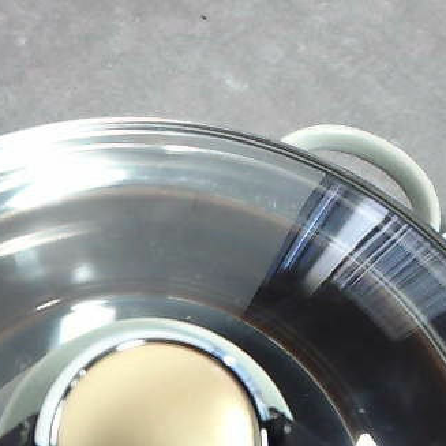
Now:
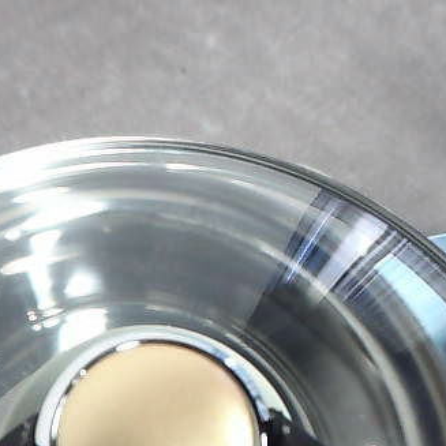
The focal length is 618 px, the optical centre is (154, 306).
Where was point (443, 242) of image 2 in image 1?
out of view
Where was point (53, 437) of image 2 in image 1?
moved
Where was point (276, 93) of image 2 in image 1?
[309, 45]
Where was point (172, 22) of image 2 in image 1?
out of view
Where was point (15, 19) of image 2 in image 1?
out of view
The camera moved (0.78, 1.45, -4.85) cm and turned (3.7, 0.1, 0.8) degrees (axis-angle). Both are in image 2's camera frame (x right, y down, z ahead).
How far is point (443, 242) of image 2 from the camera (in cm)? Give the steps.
Match in image 1: out of view, so can't triangulate
Estimated depth ≈ 39.8 cm
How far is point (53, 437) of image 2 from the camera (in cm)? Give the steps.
Match in image 1: it moved, so can't triangulate
Estimated depth ≈ 11.1 cm
